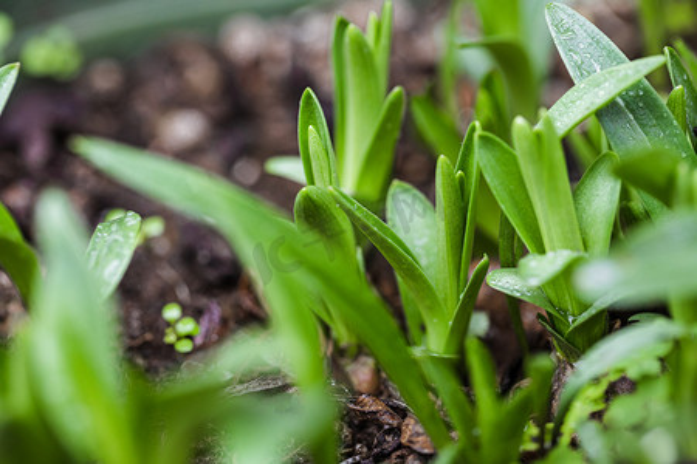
Question: Determine whether the green sprout at <178, 328> is narrower than 2 centimeters. Reply YES or NO.
Answer: YES

Question: Need to know how long the green sprout at <178, 328> is before moving on.
Answer: 1.5 centimeters

Question: Would you say the green grass blade at <253, 249> is wider than 3 centimeters? Reply YES or NO.
Answer: NO

Question: How far is the green grass blade at <253, 249> away from the green sprout at <178, 328>?
Answer: 9.2 centimeters

Question: Work out how far the green grass blade at <253, 249> is from the camera's viewpoint.
Answer: 23.0 centimeters

